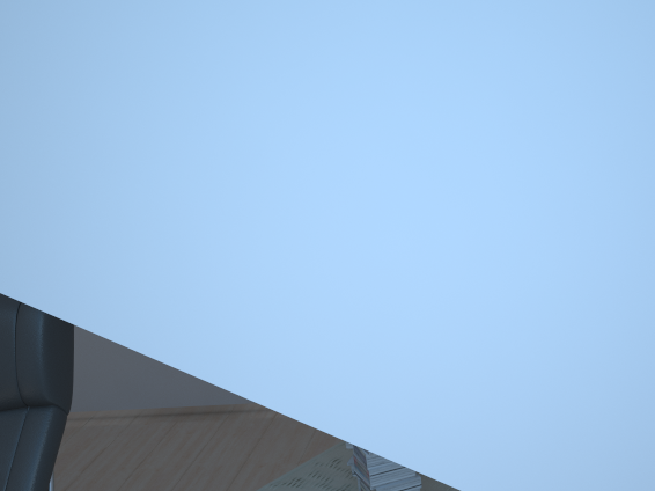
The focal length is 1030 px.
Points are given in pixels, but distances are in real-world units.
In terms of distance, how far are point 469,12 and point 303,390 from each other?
0.52 ft

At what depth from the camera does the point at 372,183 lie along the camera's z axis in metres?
0.38

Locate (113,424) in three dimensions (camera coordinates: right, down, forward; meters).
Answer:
(-1.07, 0.90, 5.22)

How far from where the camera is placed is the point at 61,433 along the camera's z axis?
103 inches

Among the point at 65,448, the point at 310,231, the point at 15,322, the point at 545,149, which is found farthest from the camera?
the point at 65,448

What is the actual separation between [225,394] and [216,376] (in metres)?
4.83

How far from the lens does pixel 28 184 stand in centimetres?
41

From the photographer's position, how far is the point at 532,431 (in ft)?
1.29

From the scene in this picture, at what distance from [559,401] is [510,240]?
66mm

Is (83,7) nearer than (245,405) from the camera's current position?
Yes

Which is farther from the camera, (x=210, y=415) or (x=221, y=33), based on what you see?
(x=210, y=415)

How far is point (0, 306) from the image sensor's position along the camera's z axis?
2625 mm

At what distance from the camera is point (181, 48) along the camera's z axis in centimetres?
39

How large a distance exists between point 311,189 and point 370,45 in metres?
0.06

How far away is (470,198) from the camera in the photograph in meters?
0.38

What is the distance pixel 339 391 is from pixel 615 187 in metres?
0.13

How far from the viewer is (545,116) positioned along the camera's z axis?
37 centimetres

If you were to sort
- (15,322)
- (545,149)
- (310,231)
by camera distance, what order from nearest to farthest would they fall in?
(545,149) < (310,231) < (15,322)

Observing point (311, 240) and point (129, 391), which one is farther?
point (129, 391)

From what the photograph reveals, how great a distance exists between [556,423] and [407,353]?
0.06 m

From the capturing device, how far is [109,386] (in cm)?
528

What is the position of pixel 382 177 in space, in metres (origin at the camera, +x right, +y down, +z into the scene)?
(0.02, -0.02, 0.38)

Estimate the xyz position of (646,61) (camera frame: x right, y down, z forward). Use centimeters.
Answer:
(11, -6, 35)
